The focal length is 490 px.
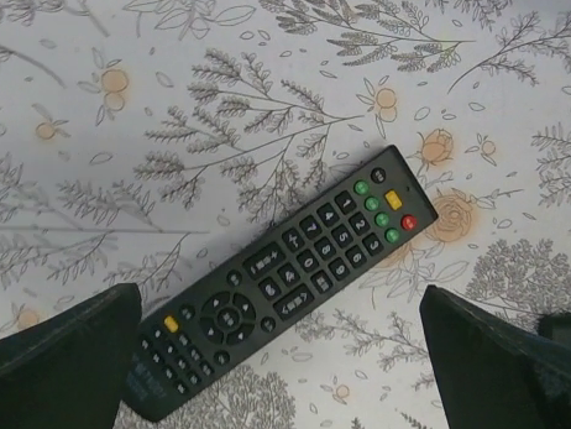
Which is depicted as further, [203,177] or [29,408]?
[203,177]

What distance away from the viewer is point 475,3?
0.846 feet

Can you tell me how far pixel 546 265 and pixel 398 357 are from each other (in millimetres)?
101

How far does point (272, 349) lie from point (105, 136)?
0.467 ft

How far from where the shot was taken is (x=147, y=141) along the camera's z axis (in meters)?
0.248

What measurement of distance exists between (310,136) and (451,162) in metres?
0.079

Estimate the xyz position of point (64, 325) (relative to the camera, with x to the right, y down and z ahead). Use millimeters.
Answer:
(-48, 24, 104)

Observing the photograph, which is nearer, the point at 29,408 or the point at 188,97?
the point at 29,408

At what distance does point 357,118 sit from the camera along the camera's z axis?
25.8 cm

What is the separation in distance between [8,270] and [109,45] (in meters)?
0.125

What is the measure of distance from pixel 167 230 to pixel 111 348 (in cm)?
13.2

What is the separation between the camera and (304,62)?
0.827ft

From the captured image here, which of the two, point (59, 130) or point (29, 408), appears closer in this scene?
point (29, 408)

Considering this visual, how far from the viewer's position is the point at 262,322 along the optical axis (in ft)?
0.788

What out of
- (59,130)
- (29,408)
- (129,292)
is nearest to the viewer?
(29,408)

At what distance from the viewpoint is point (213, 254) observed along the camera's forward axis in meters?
0.257

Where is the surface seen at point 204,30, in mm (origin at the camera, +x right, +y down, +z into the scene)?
(-40, -92, 246)

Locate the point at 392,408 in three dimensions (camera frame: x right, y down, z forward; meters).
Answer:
(0.062, 0.113, 0.276)

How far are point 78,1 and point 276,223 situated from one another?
0.146 metres

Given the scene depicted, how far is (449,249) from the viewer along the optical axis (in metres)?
0.270

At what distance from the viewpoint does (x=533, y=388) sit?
0.082m

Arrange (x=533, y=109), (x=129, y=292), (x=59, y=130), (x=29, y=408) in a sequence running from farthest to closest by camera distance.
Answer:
(x=533, y=109)
(x=59, y=130)
(x=129, y=292)
(x=29, y=408)

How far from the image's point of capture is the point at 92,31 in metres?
0.240
